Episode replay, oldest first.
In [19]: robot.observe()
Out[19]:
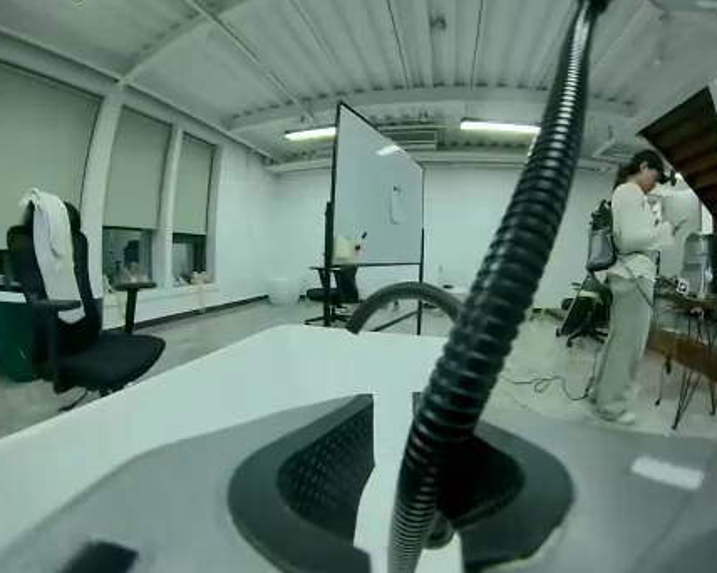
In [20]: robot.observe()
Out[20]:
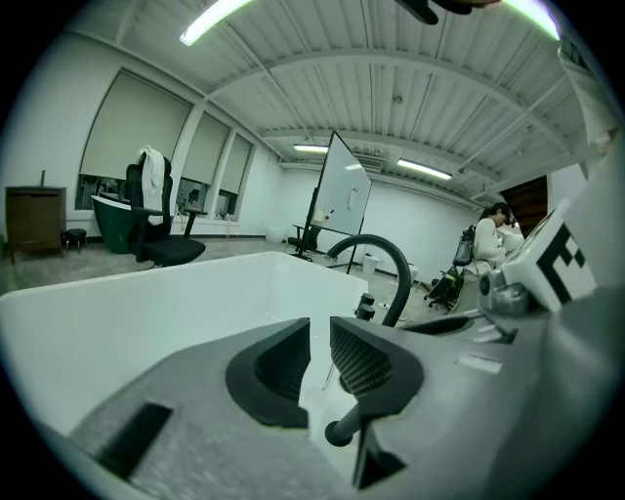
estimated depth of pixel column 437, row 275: 3.51 m
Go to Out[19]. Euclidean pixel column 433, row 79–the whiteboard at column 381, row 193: 1.95 m
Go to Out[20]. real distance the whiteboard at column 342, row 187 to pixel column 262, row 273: 1.16 m
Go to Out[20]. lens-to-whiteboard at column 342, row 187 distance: 1.49 m
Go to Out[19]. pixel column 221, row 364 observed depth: 0.80 m
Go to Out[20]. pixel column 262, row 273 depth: 0.99 m
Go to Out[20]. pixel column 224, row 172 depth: 2.98 m
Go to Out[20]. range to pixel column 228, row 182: 3.19 m
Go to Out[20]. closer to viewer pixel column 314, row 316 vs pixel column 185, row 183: pixel column 314, row 316
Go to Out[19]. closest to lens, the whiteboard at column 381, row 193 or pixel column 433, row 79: the whiteboard at column 381, row 193
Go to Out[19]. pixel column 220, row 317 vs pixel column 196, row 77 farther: pixel column 220, row 317
